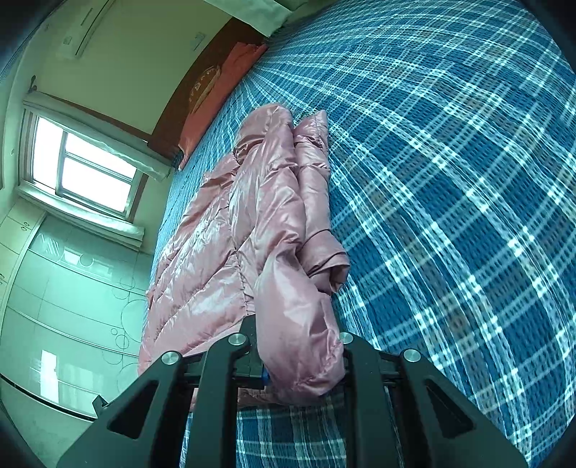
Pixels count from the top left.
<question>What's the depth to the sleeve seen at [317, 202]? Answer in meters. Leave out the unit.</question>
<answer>0.142</answer>
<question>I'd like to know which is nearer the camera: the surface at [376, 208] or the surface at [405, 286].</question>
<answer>surface at [405, 286]</answer>
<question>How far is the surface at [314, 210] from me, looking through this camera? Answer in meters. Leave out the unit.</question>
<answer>0.139</answer>
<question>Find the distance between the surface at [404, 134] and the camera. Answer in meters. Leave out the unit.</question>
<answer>0.117</answer>
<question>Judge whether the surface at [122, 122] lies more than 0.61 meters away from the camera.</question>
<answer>yes</answer>
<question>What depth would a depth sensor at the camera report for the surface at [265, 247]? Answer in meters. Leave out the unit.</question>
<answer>0.124</answer>
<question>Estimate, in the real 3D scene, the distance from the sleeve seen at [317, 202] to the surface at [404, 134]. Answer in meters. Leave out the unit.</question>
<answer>0.074</answer>
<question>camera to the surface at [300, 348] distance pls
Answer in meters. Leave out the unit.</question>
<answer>0.070</answer>
